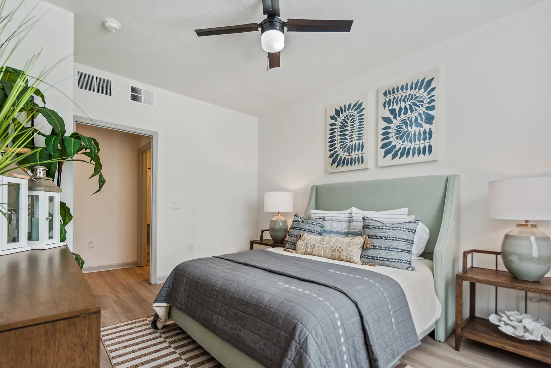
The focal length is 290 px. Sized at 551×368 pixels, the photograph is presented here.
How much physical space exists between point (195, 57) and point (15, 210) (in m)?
2.18

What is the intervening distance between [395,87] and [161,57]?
249 cm

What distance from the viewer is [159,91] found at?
378cm

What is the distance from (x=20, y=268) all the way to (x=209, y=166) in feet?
10.8

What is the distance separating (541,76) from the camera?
2199 millimetres

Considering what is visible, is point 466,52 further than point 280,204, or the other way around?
point 280,204

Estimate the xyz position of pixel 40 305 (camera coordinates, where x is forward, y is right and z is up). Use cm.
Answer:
(62, -51, -26)

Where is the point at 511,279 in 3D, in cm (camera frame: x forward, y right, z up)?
(197, 163, -66)

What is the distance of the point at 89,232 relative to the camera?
4.31m

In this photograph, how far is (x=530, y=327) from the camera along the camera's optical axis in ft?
6.25

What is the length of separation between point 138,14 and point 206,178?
2.28 metres

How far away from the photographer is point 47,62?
2.22m

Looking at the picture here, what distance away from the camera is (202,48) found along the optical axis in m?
2.81

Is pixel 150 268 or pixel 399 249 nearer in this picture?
pixel 399 249

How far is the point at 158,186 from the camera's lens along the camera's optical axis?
3719mm

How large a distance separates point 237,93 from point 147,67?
117 centimetres

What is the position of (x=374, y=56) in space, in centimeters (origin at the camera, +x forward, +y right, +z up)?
(296, 103, 133)

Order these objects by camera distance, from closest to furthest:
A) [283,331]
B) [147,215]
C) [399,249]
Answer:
1. [283,331]
2. [399,249]
3. [147,215]

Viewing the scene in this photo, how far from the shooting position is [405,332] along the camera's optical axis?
1756mm

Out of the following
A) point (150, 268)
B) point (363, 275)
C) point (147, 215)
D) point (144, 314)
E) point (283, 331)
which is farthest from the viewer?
point (147, 215)

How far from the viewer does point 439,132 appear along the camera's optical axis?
8.92 ft

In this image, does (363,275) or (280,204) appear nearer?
(363,275)

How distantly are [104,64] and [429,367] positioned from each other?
402 centimetres
